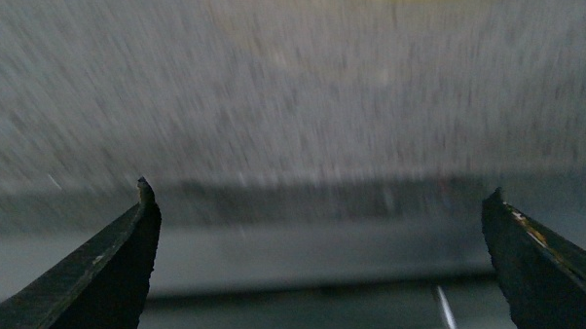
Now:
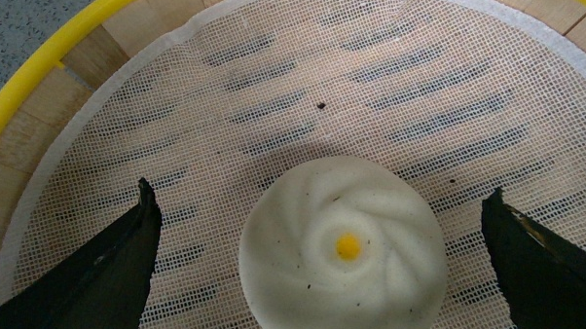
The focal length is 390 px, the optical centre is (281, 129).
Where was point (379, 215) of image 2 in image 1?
out of view
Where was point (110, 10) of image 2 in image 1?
out of view
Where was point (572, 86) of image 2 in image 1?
out of view
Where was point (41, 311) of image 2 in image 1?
on the gripper
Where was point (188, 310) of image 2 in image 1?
out of view
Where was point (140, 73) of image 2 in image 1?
out of view
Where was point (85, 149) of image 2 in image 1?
out of view
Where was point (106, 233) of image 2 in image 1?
on the gripper
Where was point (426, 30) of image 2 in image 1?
out of view
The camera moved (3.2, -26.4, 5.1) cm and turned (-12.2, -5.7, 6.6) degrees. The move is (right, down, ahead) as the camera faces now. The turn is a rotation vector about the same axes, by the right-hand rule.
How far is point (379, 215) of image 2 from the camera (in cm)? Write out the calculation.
Match in image 1: out of view, so can't triangulate
Estimated depth: about 9.8 cm
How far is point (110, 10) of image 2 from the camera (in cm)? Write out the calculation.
Match in image 1: out of view, so can't triangulate
Estimated depth: about 12.5 cm
